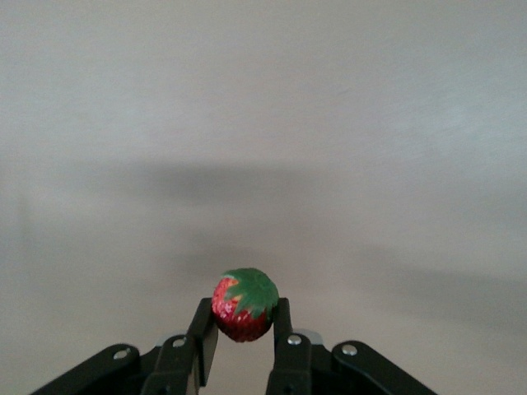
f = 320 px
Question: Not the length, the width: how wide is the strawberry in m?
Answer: 0.027

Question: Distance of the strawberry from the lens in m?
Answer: 0.134

